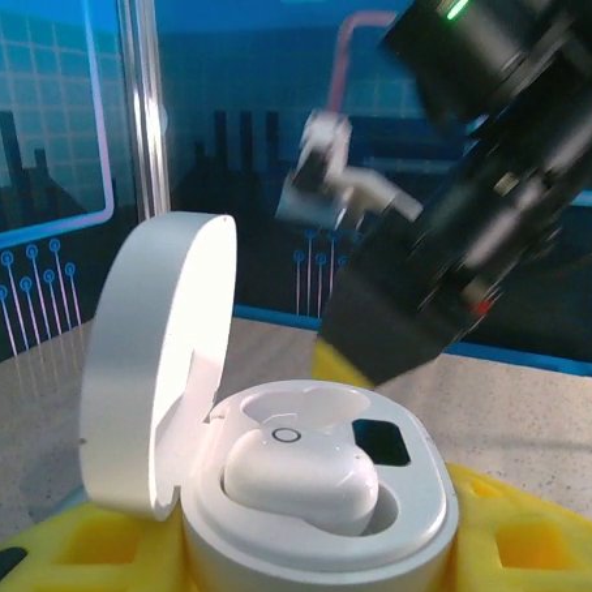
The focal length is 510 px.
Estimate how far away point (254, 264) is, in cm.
82.5
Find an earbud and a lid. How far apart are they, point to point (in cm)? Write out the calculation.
Earbud: at (313, 476), depth ≈ 6.7 cm
Lid: at (164, 309), depth ≈ 5.3 cm
Gap across the image ≈ 2.7 cm
Depth gap = 6.7 − 5.3 = 1.4 cm
Distance = √(gap across the image² + depth gap²) = √(2.7² + 1.4²) = 3.0 cm
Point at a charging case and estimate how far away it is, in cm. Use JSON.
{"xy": [150, 355], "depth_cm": 5.1}
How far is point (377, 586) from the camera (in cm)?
5.6
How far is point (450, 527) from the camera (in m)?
0.065
